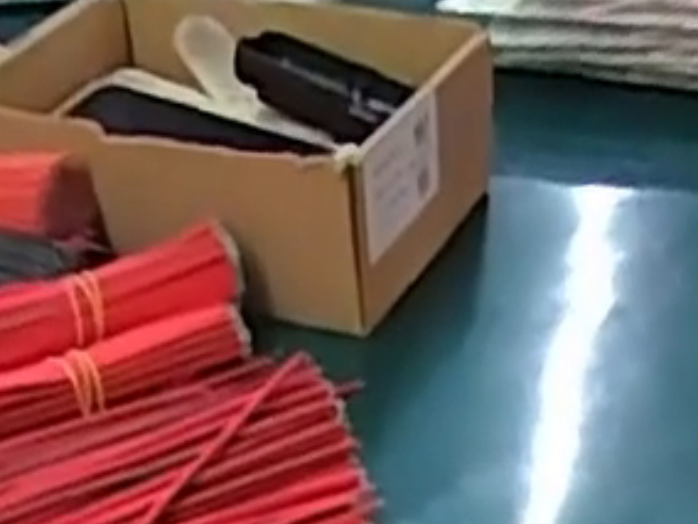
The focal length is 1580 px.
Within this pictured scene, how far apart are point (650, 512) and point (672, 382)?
3.39 inches

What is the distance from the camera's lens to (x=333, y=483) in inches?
22.35

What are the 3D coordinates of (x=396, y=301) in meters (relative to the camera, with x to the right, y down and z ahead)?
(0.022, 0.018, 0.735)

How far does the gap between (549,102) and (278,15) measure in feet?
0.566

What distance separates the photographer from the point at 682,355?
2.162ft

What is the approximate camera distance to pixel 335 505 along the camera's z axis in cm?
56.2

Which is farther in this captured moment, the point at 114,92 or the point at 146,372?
the point at 114,92

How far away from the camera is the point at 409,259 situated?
728 mm

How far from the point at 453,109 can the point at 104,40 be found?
0.267 m

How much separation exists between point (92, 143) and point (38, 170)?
0.028m

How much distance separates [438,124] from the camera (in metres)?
0.699

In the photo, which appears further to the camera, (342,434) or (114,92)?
(114,92)

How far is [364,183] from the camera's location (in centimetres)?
66.9

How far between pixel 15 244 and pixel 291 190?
0.128m

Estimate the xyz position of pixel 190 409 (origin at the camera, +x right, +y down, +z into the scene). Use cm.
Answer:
(-6.1, 5.6, 60.7)

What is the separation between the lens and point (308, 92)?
81.8cm

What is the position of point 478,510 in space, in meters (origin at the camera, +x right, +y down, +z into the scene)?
(0.046, 0.088, 0.566)

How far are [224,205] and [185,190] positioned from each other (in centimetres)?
1.9

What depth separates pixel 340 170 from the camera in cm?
65.1

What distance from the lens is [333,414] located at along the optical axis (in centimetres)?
59.1

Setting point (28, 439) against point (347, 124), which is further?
point (347, 124)
